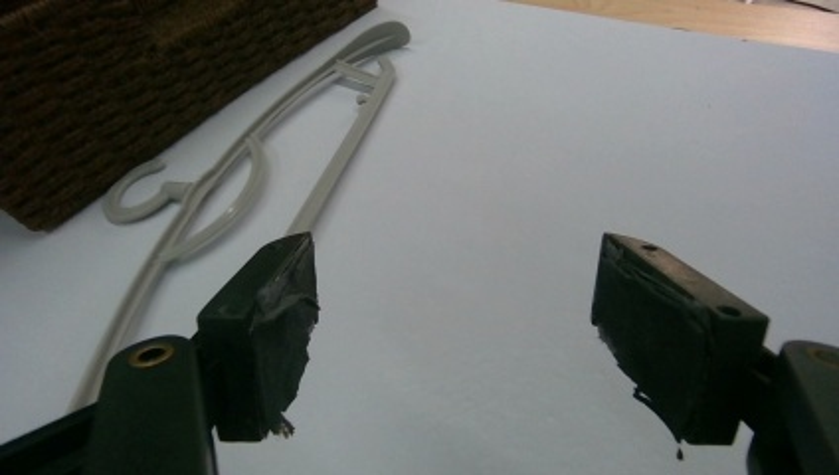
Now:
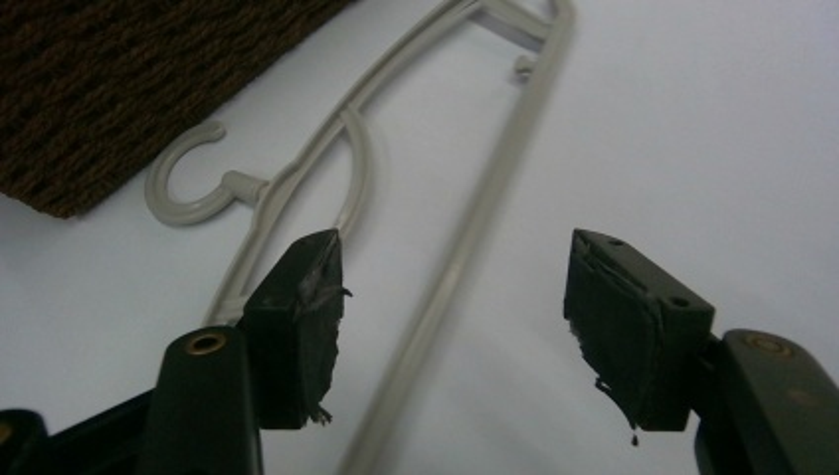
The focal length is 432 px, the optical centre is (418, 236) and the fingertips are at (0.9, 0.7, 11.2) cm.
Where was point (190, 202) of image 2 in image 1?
[136, 205]
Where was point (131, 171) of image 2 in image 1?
[93, 195]
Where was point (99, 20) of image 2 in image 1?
[80, 87]
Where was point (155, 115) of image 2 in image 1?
[113, 153]
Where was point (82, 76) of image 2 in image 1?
[64, 122]
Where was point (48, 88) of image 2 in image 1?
[40, 128]
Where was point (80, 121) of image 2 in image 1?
[59, 154]
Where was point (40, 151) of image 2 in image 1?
[28, 174]
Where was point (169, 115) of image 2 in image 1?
[123, 154]
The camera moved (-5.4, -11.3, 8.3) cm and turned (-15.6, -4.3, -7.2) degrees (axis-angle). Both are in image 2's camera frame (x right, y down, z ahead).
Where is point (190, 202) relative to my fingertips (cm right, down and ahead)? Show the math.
In image 1: (136, 205)
Lens distortion: small
Without the rotation = (136, 205) rotated by (15.6, 4.3, 7.2) degrees = (176, 51)
Parallax in y = 51 - 202 = -151 px
Pixels from centre = 51 - 236 = -185 px
Depth = (focal length * move down - pixels from centre * move ahead) / parallax = (432 * (-11.3) - (-185) * 8.3) / (-151) = (-4881.6 - (-1535.5)) / (-151) = -3346.1 / (-151) = 22.2 cm
Right of the camera = (x - centre x) * depth / focal length = (190 - 418) * 22.2 / 432 = -11.7 cm
Down from the camera = (y - centre y) * depth / focal length = (202 - 236) * 22.2 / 432 = -1.7 cm
Offset = (right, down, depth) - fingertips = (-11.7, -1.7, 22.2) - (0.9, 0.7, 11.2) = (-12.6, -2.4, 11.0) cm
Between the fingers? no
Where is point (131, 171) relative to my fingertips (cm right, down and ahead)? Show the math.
In image 1: (93, 195)
Lens distortion: small
Without the rotation = (93, 195) rotated by (15.6, 4.3, 7.2) degrees = (134, 35)
Parallax in y = 35 - 171 = -136 px
Pixels from centre = 35 - 236 = -201 px
Depth = (focal length * move down - pixels from centre * move ahead) / parallax = (432 * (-11.3) - (-201) * 8.3) / (-136) = (-4881.6 - (-1668.3)) / (-136) = -3213.3 / (-136) = 23.6 cm
Right of the camera ~ -15.9 cm
Down from the camera ~ -3.6 cm
Offset = (right, down, depth) - fingertips = (-15.9, -3.6, 23.6) - (0.9, 0.7, 11.2) = (-16.8, -4.3, 12.4) cm
Between the fingers? no
